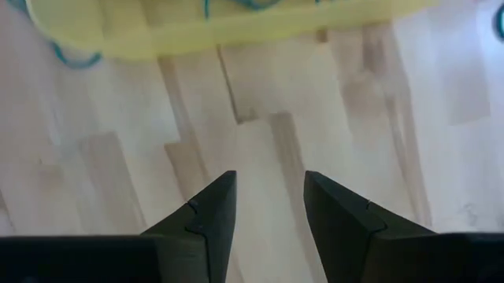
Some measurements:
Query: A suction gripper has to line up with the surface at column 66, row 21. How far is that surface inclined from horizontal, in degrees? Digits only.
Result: 4
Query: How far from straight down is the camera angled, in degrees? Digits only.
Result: 9
